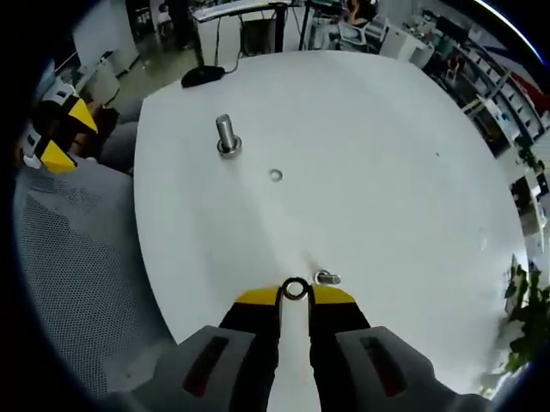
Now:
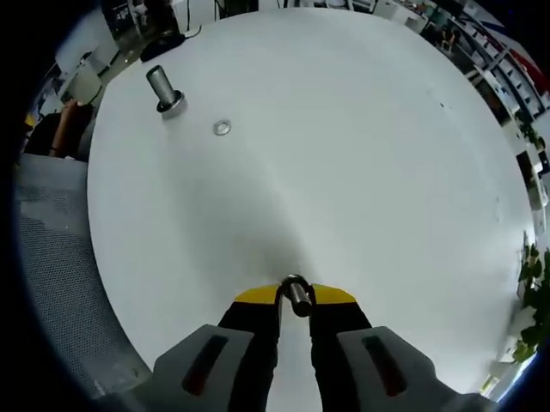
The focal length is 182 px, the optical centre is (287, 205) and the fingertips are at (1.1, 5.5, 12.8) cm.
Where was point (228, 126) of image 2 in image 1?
[280, 174]
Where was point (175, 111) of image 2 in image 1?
[233, 153]
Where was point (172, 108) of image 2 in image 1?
[232, 152]
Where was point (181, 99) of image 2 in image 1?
[239, 144]
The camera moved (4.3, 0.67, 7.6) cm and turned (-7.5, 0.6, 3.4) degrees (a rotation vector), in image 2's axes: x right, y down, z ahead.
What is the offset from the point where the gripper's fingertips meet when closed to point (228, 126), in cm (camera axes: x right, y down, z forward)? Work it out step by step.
Same point in image 1: (280, 174)
Lens distortion: too large to triangulate
Depth ≈ 16.3 cm
Right of the camera ≈ -6.0 cm
Down from the camera ≈ -7.9 cm
From the fingertips = (right, down, depth) − fingertips = (-6.0, -7.9, 16.3) − (1.1, 5.5, 12.8) = (-7.1, -13.4, 3.5) cm
Would closing now pinch that exact spot? no
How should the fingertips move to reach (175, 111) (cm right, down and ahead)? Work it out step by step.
Same point in image 1: (233, 153)
Lens distortion: too large to triangulate
Depth ≈ 15.7 cm
Right of the camera ≈ -12.7 cm
Down from the camera ≈ -10.7 cm
From the fingertips = (right, down, depth) − fingertips = (-12.7, -10.7, 15.7) − (1.1, 5.5, 12.8) = (-13.8, -16.2, 2.9) cm
Would closing now pinch that exact spot? no
